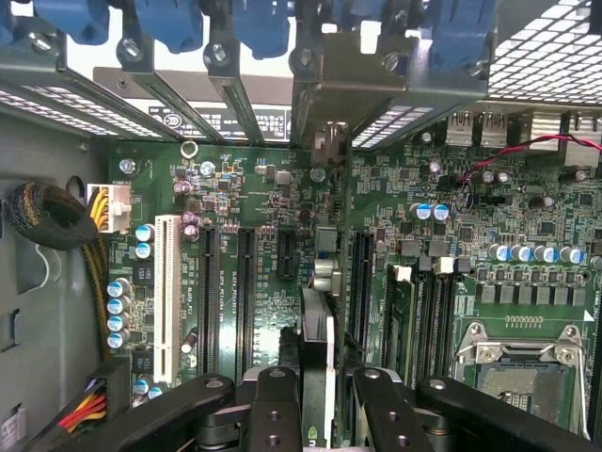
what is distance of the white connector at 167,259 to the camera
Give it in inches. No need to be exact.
7in.
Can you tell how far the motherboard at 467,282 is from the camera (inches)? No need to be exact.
8in.
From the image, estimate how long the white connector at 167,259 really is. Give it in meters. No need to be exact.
0.09m.
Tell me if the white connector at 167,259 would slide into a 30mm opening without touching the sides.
Yep.
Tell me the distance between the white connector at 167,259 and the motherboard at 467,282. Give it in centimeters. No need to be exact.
16cm.
